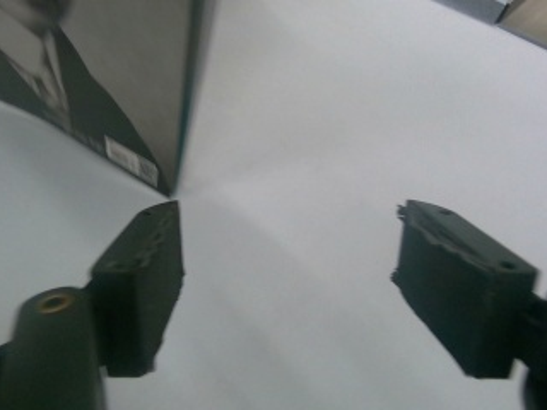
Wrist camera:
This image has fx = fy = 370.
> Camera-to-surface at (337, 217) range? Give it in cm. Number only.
22.5
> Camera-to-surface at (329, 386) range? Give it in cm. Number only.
17.5
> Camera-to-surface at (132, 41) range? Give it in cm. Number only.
15.4
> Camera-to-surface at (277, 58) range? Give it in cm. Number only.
30.3
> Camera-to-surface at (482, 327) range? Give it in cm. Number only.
7.1
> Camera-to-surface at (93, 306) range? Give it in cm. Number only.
6.7
